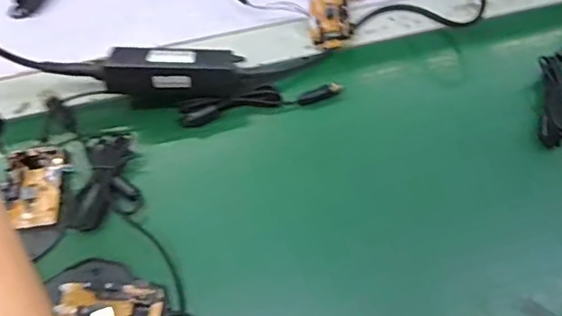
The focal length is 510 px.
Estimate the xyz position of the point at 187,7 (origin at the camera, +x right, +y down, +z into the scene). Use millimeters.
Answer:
(-104, -174, 606)

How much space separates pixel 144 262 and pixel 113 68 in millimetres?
176

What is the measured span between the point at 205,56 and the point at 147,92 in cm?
6.6

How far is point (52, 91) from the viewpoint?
21.40 inches

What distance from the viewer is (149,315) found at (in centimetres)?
42.2

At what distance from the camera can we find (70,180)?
0.50 meters

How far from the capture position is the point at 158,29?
1.980ft

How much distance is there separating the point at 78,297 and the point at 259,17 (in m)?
0.34

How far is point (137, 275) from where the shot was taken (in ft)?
1.47

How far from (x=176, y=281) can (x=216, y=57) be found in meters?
0.21

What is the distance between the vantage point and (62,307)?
432 millimetres

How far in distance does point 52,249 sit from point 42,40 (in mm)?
250

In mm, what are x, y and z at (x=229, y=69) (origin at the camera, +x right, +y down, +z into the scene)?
(-47, -85, 498)

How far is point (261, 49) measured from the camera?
55.6 cm

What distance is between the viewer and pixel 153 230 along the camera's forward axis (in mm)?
452

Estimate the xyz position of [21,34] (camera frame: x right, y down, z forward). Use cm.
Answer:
(-27.5, -13.3, 58.9)

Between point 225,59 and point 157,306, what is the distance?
23.4 cm

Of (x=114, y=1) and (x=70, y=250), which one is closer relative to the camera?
(x=70, y=250)

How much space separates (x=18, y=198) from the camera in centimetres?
48.4
